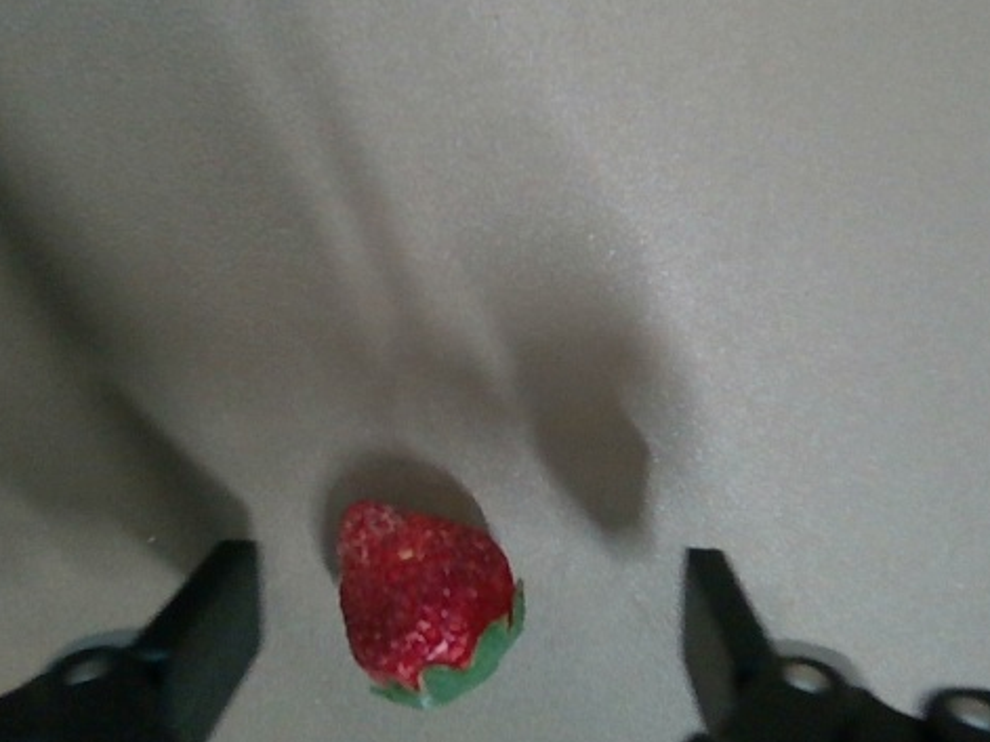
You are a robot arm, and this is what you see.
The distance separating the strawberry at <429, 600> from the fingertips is 3 cm.
